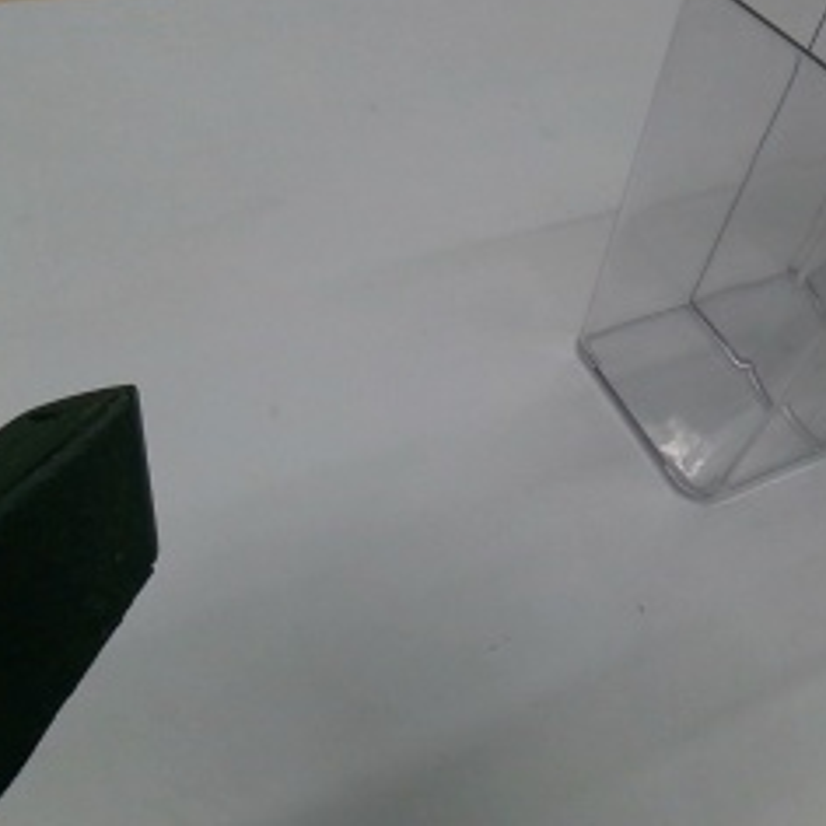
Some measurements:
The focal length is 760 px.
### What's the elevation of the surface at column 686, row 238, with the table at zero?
5.6 centimeters.

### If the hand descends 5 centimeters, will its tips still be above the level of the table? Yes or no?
Yes.

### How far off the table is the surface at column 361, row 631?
0.0 centimeters.

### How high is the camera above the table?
15.9 centimeters.

